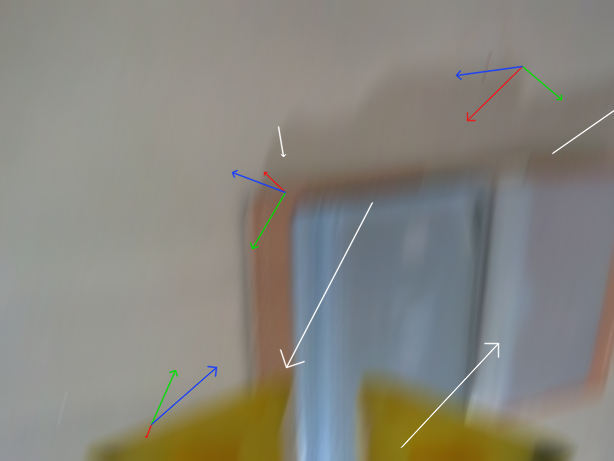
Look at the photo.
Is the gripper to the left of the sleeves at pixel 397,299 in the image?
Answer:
yes
